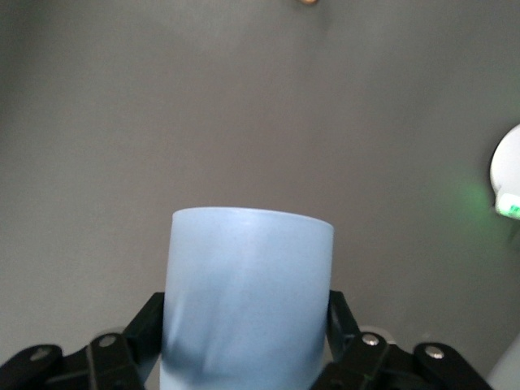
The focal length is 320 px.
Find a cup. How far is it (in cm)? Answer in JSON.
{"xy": [248, 275], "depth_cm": 10.9}
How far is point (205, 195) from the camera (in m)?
0.53
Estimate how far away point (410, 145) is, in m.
0.53
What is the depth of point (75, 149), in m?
0.50
